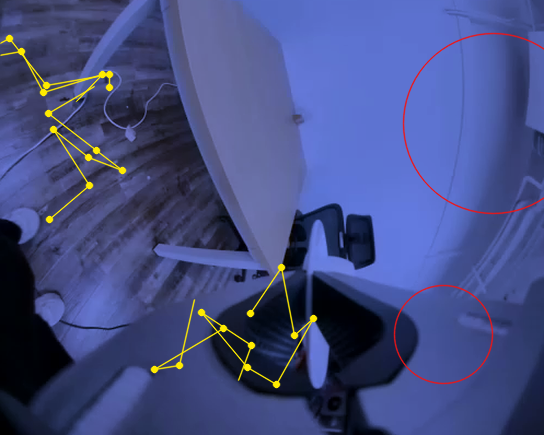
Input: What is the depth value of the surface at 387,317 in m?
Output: I'd estimate 0.052 meters.
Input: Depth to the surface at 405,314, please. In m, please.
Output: Somewhere near 0.050 meters.
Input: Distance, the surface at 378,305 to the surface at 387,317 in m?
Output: It's about 0.009 meters.
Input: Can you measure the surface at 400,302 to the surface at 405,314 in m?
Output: About 0.008 meters.
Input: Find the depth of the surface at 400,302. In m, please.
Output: 0.057 meters or so.
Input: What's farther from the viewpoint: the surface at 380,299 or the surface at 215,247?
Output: My answer is the surface at 215,247.
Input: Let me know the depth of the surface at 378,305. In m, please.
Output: I'd estimate 0.061 meters.
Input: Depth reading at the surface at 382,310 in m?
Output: I'd estimate 0.057 meters.
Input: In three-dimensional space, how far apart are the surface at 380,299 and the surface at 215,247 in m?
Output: Around 1.237 meters.
